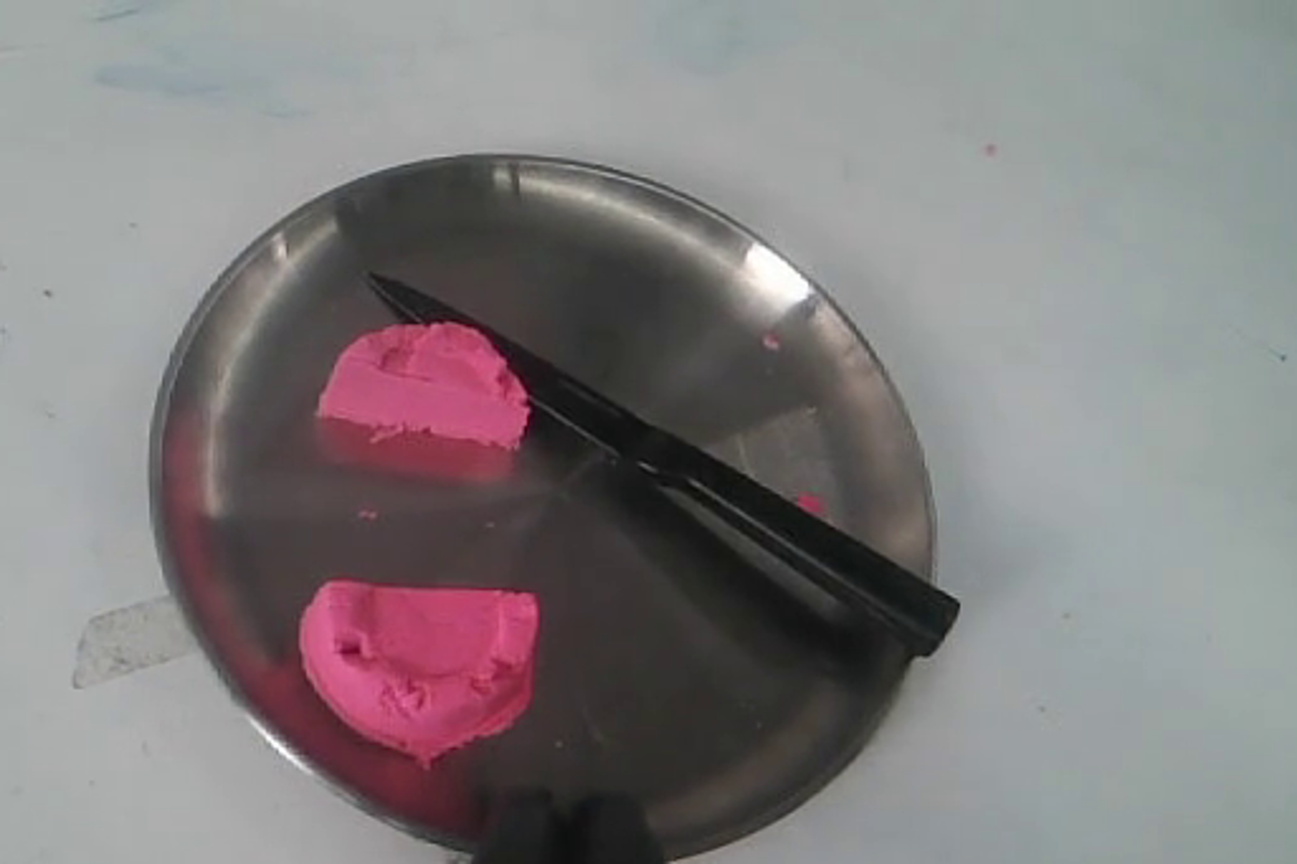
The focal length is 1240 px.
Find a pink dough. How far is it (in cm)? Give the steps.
Pixel: (421, 670)
Edge pixels: (305, 667), (530, 681)
Size in the image = sqrt((530 - 305)**2 + (681 - 667)**2) = 225 px
Physical size ~ 6.6 cm
Depth = focal length * physical size / size in the image = 1240 * 6.6 / 225 = 36.4 cm
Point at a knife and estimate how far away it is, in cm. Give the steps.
Pixel: (839, 563)
Edge pixels: (406, 283), (946, 634)
Size in the image = sqrt((946 - 406)**2 + (634 - 283)**2) = 644 px
Physical size ~ 22.1 cm
Depth = focal length * physical size / size in the image = 1240 * 22.1 / 644 = 42.6 cm
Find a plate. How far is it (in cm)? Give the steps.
Pixel: (710, 695)
Edge pixels: (153, 489), (931, 517)
Size in the image = sqrt((931 - 153)**2 + (517 - 489)**2) = 779 px
Physical size ~ 26.2 cm
Depth = focal length * physical size / size in the image = 1240 * 26.2 / 779 = 41.7 cm
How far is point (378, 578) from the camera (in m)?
0.394
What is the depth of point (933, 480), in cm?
46.2
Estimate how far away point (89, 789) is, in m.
0.351
